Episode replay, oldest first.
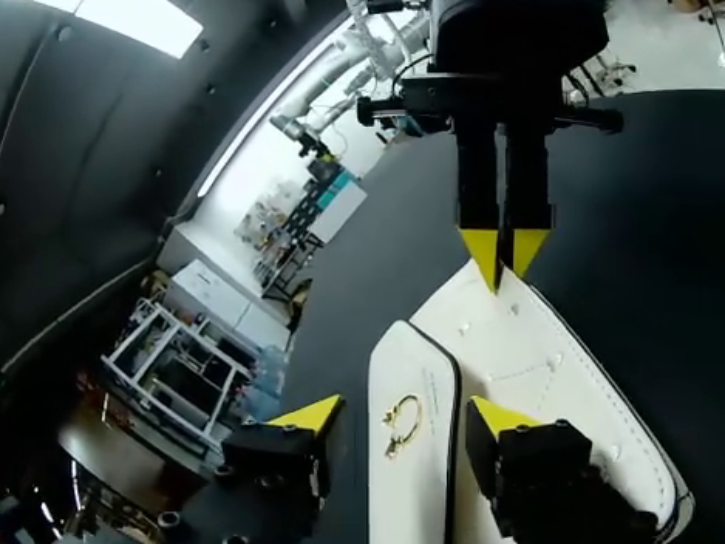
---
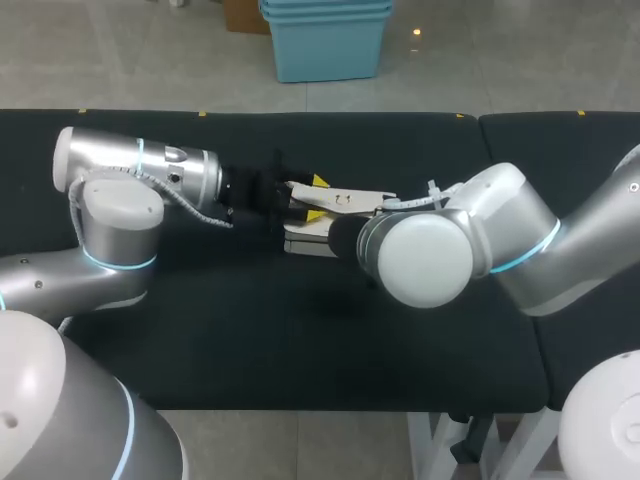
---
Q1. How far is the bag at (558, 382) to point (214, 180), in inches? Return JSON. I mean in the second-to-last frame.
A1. {"answer_in": 243.4}

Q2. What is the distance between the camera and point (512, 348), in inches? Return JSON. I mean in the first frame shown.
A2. {"answer_in": 5.8}

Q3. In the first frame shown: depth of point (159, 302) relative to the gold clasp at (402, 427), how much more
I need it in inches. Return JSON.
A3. {"answer_in": 157.7}

